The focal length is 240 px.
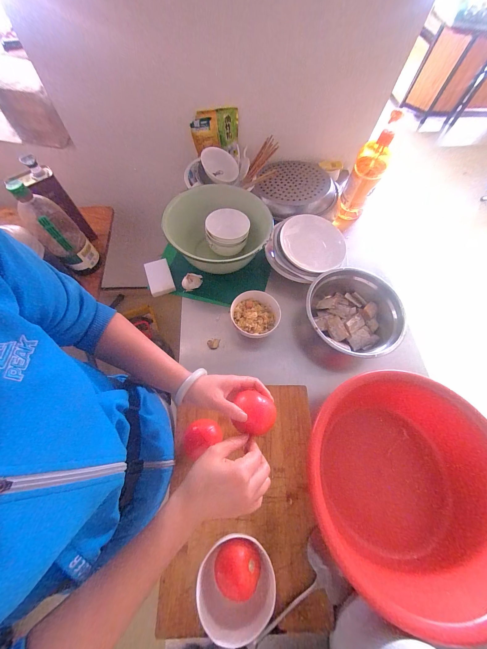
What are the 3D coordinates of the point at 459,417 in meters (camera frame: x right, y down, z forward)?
(0.426, 0.184, 0.472)

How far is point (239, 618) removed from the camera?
1.107 feet

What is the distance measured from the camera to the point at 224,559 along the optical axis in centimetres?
35.3

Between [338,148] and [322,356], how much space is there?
951 mm

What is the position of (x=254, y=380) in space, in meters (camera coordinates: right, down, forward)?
(0.017, 0.088, 0.375)

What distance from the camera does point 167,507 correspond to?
26.5 centimetres

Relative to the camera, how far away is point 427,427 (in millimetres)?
502

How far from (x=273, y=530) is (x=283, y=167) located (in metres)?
0.98

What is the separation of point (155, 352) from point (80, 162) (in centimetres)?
85.0

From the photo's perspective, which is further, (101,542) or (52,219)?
(52,219)

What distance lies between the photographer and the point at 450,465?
1.517 ft

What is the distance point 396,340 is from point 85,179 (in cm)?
111.1

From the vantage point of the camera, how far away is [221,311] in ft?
2.38

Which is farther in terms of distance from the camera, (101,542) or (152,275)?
(152,275)

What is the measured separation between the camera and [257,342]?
0.71 m

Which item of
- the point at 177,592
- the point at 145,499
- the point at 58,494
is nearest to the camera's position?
the point at 58,494

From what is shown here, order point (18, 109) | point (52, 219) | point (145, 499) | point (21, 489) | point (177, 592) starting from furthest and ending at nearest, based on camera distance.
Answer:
point (18, 109), point (52, 219), point (177, 592), point (145, 499), point (21, 489)

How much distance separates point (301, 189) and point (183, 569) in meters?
0.93

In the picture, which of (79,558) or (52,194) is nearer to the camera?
(79,558)

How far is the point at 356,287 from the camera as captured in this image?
24.60 inches

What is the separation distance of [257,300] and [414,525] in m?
0.54

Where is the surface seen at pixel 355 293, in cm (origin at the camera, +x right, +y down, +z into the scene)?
(29.4, -8.1, 62.5)

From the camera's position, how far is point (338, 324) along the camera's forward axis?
0.58 metres
